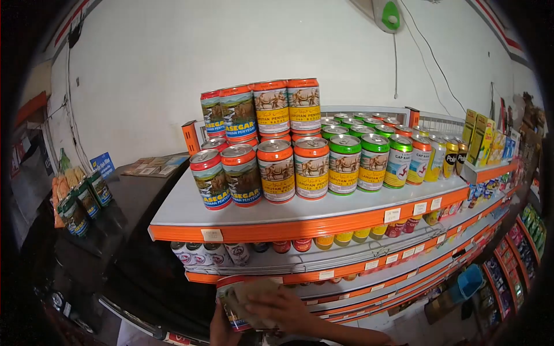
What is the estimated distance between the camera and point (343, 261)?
425 mm

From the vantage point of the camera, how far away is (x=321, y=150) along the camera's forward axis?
300 mm

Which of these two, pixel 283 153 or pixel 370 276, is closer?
pixel 283 153

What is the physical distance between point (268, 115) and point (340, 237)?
0.36 m

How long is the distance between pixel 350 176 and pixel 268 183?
155mm

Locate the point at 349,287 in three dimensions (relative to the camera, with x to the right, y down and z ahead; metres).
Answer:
(0.266, 0.433, 0.564)

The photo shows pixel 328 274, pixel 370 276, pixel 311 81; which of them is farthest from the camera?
pixel 370 276

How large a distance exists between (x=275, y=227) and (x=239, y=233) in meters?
0.07

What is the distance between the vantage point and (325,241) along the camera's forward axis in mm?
440

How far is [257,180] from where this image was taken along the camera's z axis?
33.1 centimetres

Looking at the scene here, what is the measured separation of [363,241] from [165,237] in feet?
1.71

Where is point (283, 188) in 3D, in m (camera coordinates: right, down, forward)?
(0.004, 0.019, 0.327)

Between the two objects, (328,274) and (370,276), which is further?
(370,276)

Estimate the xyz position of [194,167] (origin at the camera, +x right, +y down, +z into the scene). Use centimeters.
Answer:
(-15.8, -2.0, 29.6)

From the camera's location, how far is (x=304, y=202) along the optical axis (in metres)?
0.34

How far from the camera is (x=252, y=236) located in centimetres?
32.0

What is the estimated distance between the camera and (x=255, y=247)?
0.47 meters

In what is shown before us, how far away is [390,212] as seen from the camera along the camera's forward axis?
305 millimetres

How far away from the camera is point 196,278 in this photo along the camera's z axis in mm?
422

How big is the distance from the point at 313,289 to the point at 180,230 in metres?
0.54

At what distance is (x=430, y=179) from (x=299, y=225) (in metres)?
0.35

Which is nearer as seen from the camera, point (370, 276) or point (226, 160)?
point (226, 160)

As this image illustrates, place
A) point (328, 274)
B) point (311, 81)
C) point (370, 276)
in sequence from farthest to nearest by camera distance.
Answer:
point (370, 276)
point (328, 274)
point (311, 81)
